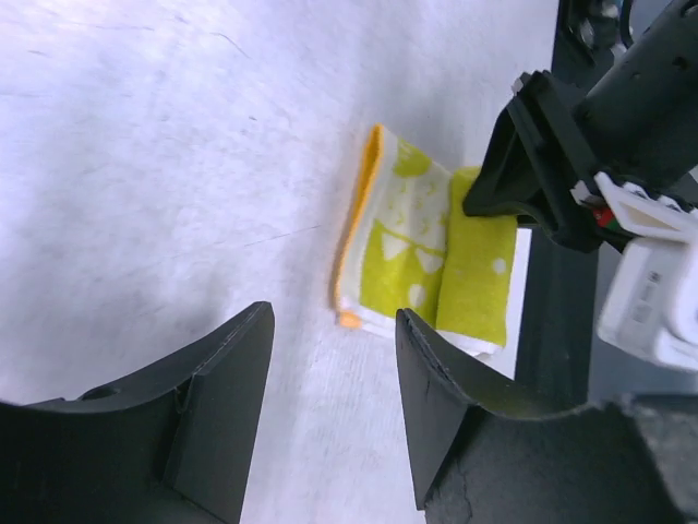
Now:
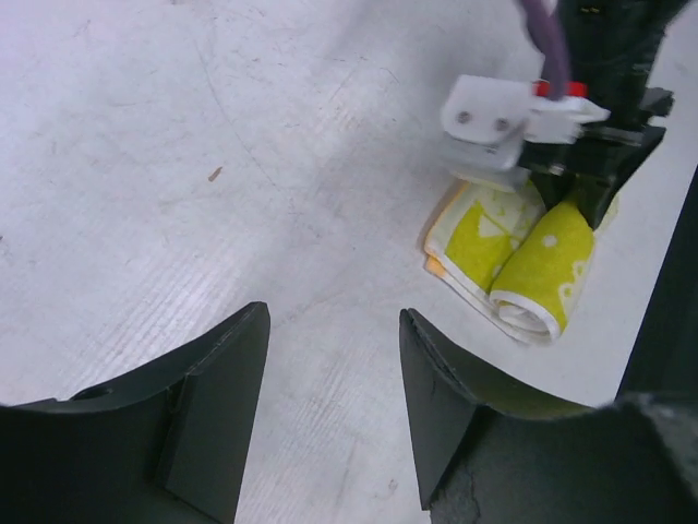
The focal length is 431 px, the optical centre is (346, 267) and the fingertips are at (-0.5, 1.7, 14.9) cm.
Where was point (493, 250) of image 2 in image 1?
[407, 272]
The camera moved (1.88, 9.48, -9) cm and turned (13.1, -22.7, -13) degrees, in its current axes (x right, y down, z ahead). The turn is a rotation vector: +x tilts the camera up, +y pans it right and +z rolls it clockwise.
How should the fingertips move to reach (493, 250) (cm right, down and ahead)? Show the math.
Match in image 1: (407, 272)
Lens distortion: small
Corrected for the turn = (407, 272) rotated by (-13.1, 22.7, 13) degrees = (592, 420)
Disparity in y = 420 - 250 = 170 px
Pixels from centre = 420 - 267 = 153 px
Depth = (focal length * move down - pixels from centre * move ahead) / disparity = (431 * 9.48 - 153 * (-9)) / 170 = (4085.88 - (-1377)) / 170 = 5462.88 / 170 = 32.1 cm
Right of the camera = (x - centre x) * depth / focal length = (493 - 346) * 32.1 / 431 = 10.9 cm
Down from the camera = (y - centre y) * depth / focal length = (250 - 267) * 32.1 / 431 = -1.3 cm
Offset = (right, down, depth) - fingertips = (10.9, -1.3, 32.1) - (-0.5, 1.7, 14.9) = (11.4, -3.0, 17.2) cm
Would the fingertips close on that exact spot? no
